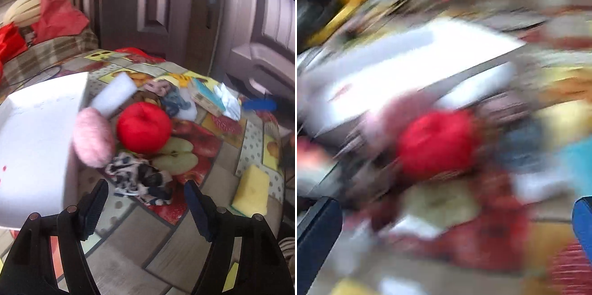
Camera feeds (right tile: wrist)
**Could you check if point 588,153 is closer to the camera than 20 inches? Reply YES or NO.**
YES

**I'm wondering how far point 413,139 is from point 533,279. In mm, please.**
143

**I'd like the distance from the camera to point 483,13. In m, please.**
0.644

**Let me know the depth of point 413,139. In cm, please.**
22.6

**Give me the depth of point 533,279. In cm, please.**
16.3

